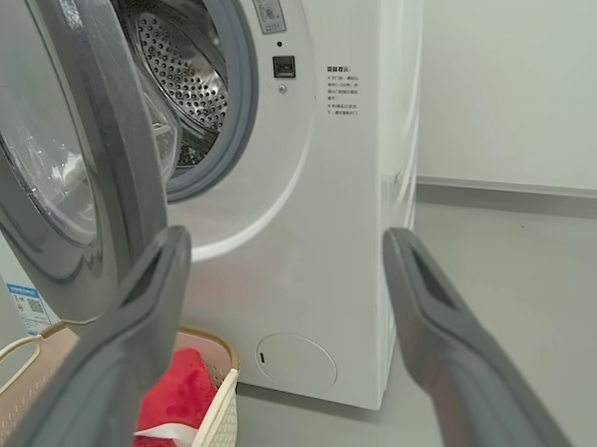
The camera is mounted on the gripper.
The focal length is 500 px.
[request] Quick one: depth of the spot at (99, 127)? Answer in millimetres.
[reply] Looks like 261 millimeters.
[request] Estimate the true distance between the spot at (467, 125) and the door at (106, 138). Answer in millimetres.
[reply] About 888 millimeters apart.
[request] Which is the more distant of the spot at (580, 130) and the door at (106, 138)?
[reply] The spot at (580, 130) sits farther back.
